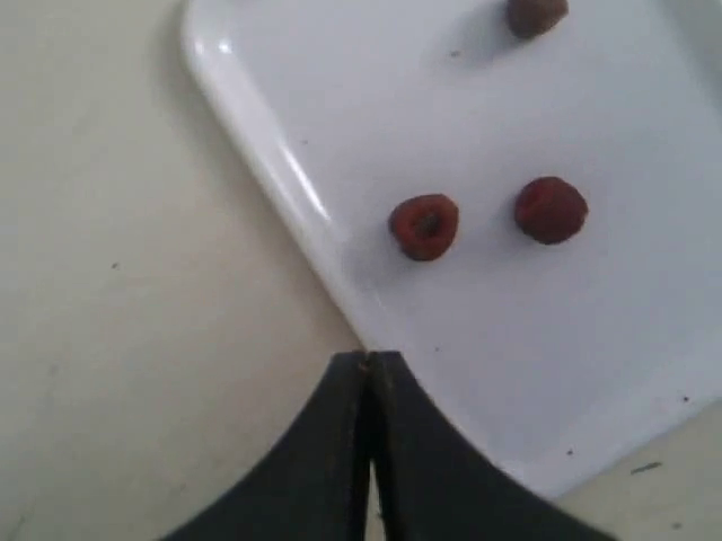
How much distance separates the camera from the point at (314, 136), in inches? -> roughly 9.2 in
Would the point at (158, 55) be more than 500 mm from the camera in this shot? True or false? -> false
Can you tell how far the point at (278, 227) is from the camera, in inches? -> roughly 9.4 in
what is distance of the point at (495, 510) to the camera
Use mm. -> roughly 63 mm
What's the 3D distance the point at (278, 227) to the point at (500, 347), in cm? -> roughly 11.0 cm
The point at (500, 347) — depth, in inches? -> roughly 9.6 in
